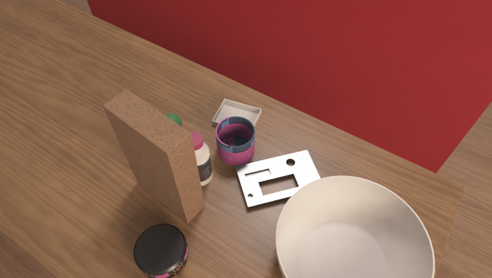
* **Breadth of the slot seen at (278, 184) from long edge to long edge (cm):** 3
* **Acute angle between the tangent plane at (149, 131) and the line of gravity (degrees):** 90
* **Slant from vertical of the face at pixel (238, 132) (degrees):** 0
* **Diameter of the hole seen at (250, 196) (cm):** 1
